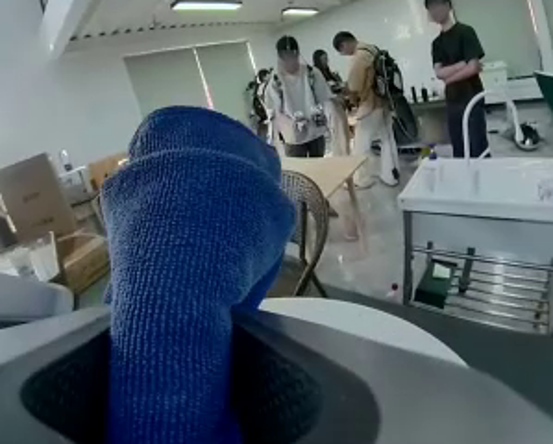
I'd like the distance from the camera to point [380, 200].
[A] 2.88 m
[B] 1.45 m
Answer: [A] 2.88 m
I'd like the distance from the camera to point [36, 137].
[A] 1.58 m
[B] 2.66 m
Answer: [B] 2.66 m
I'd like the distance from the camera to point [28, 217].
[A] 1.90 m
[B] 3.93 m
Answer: [A] 1.90 m
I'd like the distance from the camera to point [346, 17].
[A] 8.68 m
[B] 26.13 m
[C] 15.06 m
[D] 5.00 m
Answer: [D] 5.00 m
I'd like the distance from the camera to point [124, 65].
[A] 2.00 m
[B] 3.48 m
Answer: [B] 3.48 m
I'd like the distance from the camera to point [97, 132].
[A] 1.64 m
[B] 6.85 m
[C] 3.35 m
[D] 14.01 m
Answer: [C] 3.35 m
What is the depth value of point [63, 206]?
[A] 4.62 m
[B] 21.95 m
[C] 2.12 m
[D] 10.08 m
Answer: [C] 2.12 m
